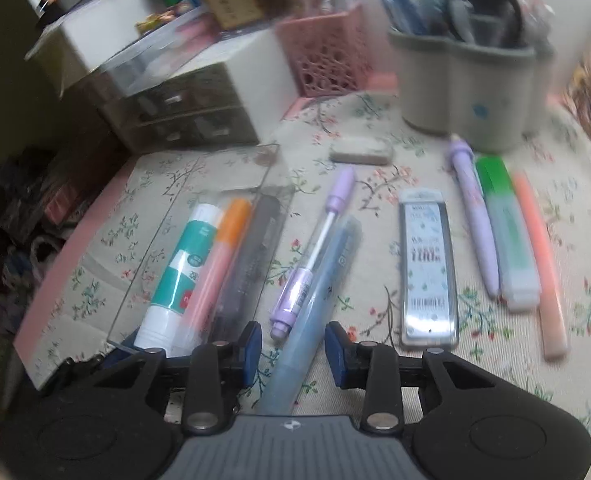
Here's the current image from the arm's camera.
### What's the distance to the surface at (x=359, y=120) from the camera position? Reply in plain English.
Approximately 275 millimetres.

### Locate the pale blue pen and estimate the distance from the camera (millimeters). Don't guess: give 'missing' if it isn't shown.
(x=310, y=302), 160 millimetres

